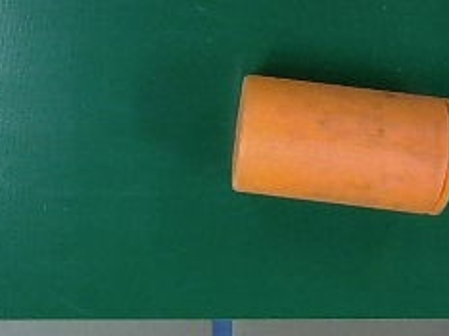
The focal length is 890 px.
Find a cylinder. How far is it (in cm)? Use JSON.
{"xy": [315, 143], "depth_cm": 33.6}
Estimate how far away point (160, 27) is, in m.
0.357
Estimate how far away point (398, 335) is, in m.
0.451
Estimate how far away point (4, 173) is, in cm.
36.8
